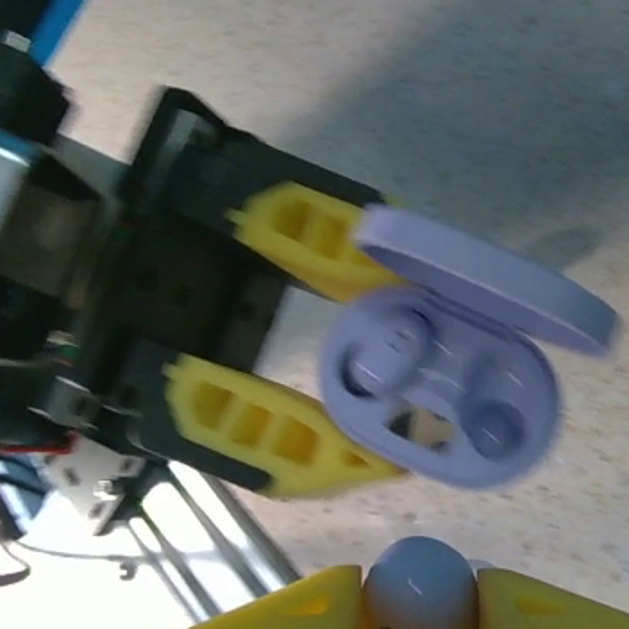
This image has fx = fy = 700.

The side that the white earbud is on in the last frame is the right.
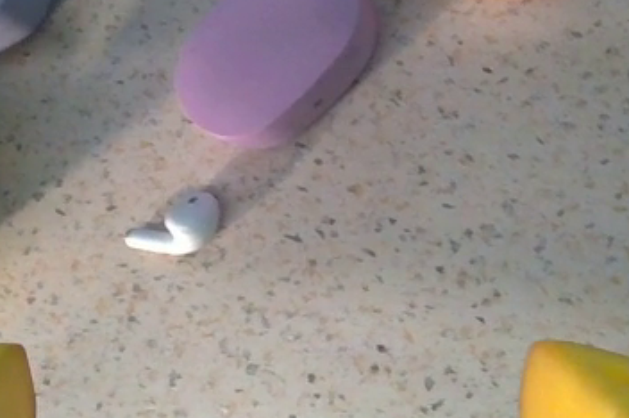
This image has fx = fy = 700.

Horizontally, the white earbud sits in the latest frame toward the left.
